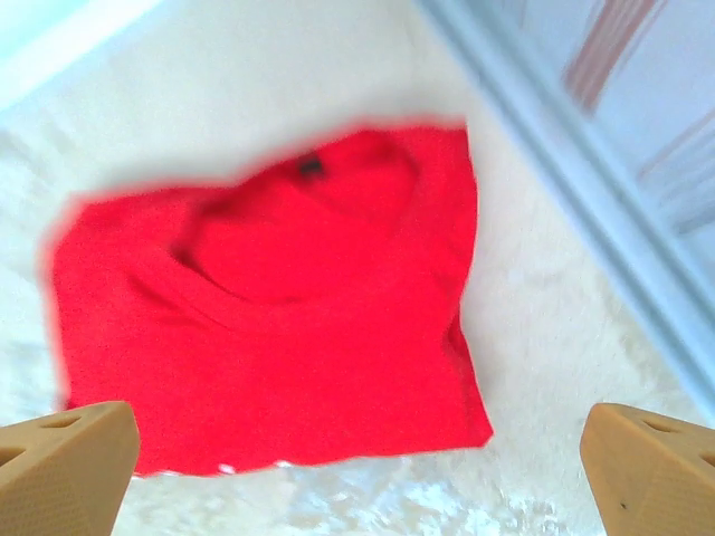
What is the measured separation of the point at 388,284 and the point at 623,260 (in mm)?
146

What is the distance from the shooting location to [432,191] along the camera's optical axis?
25.3cm

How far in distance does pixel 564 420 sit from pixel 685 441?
0.20 meters

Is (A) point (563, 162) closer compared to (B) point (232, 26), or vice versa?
(A) point (563, 162)

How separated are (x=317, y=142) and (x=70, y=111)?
21.6 cm

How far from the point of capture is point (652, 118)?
0.26 m

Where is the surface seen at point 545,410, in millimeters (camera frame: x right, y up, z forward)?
(109, -83, 251)

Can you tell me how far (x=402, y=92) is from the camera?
11.64 inches

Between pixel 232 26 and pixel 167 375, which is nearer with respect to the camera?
pixel 167 375

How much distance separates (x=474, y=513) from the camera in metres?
0.25

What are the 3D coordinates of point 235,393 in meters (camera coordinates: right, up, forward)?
(-0.068, -0.073, 0.250)

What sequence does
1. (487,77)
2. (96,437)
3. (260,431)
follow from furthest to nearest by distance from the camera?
1. (487,77)
2. (260,431)
3. (96,437)

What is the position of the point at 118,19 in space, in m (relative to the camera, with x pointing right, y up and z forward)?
(-0.190, 0.198, 0.352)

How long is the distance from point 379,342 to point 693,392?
17.4 centimetres

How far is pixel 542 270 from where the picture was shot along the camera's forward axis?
0.26m

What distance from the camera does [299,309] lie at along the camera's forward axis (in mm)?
250

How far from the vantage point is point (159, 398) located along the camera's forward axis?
0.26 metres

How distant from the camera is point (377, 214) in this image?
258 mm

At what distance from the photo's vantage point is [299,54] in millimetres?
315

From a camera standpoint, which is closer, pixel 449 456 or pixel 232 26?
pixel 449 456

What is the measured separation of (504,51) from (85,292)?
32.8cm

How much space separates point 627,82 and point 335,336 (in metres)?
0.23

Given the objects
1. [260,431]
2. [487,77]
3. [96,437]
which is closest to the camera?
[96,437]
